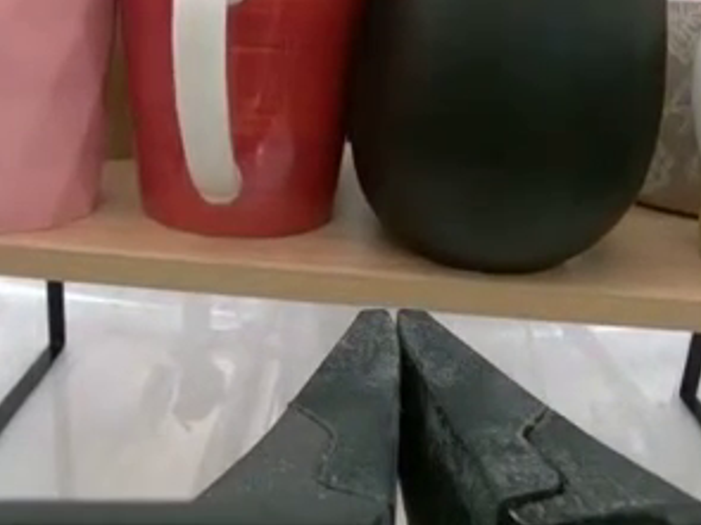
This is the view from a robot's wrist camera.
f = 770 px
Input: How far away does the spot at pixel [635, 43] sit from the point where this was shot?
Output: The spot at pixel [635, 43] sits about 234 mm away.
Input: Depth to the spot at pixel [70, 272], please.
Output: Roughly 269 mm.
Input: How far is the spot at pixel [642, 295] from where the picture was taken?
Output: The depth is 269 mm.
